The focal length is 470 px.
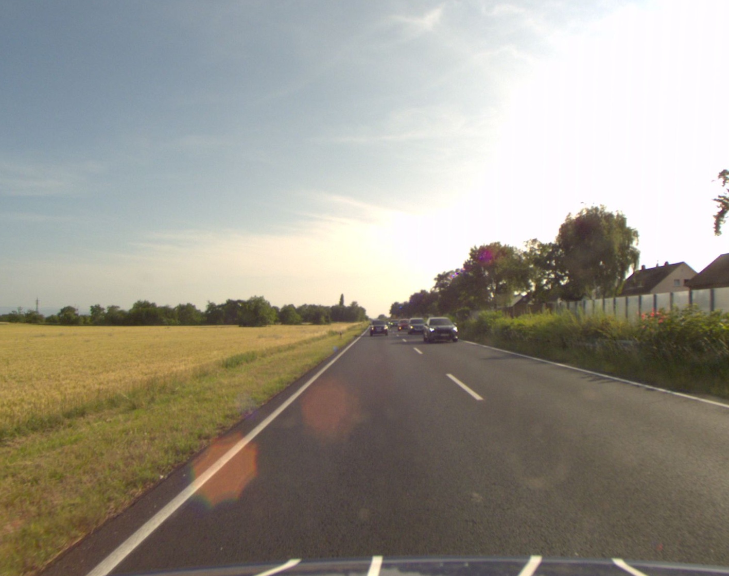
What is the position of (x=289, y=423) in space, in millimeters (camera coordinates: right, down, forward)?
(-1214, 2254, 7590)

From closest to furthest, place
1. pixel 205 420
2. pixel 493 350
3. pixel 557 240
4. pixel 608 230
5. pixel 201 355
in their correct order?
pixel 205 420
pixel 493 350
pixel 201 355
pixel 608 230
pixel 557 240

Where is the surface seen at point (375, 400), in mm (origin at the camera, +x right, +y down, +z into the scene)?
(261, 2332, 9457)

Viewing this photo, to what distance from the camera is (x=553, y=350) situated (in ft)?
57.4

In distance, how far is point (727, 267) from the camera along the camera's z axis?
185 feet

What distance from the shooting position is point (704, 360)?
34.3 ft

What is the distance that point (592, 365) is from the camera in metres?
13.7

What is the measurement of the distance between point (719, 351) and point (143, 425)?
11840 millimetres

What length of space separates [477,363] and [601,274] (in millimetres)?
42899

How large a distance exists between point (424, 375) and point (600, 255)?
43.0 m

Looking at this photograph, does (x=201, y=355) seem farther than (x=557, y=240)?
No

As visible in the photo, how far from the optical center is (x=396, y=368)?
15.3 meters

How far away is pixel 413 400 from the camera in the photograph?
930 centimetres

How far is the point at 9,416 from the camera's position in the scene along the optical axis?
9.73 meters

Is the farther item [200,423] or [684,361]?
[684,361]

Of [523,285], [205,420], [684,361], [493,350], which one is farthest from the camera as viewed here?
[523,285]

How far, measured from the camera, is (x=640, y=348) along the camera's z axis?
12716mm

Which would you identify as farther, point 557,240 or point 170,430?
point 557,240

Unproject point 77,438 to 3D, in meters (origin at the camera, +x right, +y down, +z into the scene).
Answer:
(-5.31, 2.82, 8.70)

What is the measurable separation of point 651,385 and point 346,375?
307 inches

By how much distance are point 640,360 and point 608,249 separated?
4105cm

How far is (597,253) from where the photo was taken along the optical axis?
162 feet

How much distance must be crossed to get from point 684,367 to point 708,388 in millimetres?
1665
